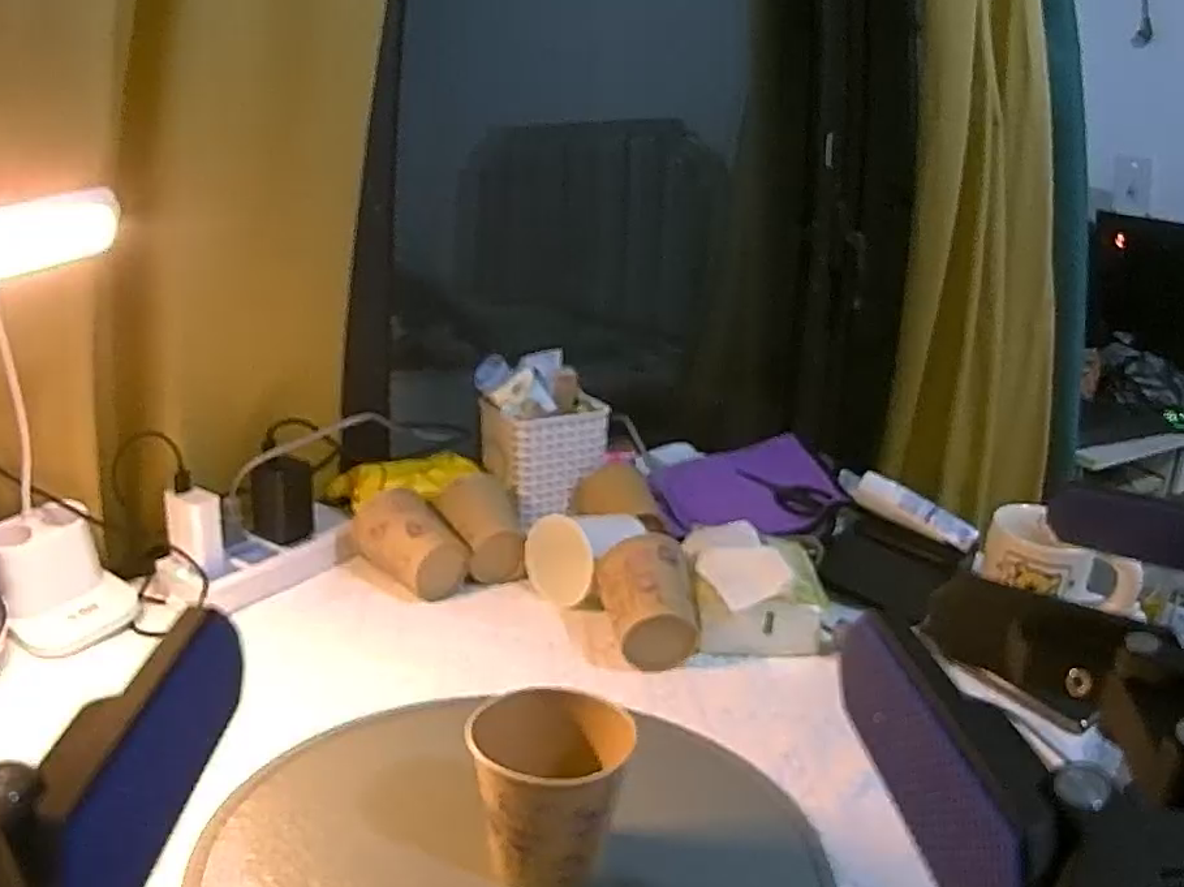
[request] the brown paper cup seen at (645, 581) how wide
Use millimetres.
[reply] Around 60 mm.
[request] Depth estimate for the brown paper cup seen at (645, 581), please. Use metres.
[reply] Around 0.534 m.
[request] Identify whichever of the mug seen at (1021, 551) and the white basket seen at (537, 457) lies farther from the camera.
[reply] The white basket.
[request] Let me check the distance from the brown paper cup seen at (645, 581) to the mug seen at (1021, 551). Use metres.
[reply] Around 0.300 m.
